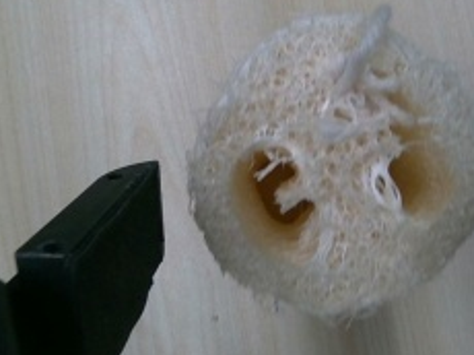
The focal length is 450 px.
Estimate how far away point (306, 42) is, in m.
0.091
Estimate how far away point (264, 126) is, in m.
0.090
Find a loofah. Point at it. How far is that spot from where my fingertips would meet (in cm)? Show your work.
Where the fingertips would meet: pixel (322, 187), depth ≈ 11.2 cm
Loofah: pixel (341, 162), depth ≈ 8.9 cm
Ahead = object depth - fingertip depth = 8.9 - 11.2 = -2.3 cm
Right of the fingertips ≈ 0.2 cm
Down from the fingertips ≈ -0.7 cm
Total distance = √(ahead² + right² + down²) = √((-2.3)² + 0.2² + (-0.7)²) = 2.4 cm
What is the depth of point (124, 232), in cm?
7.9
